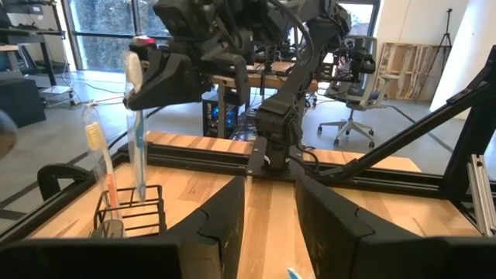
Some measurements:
With respect to the gripper, is the toothbrush located at (97,142) located on the left or on the right?

left

Range to the toothbrush located at (97,142)?

about 0.288 m

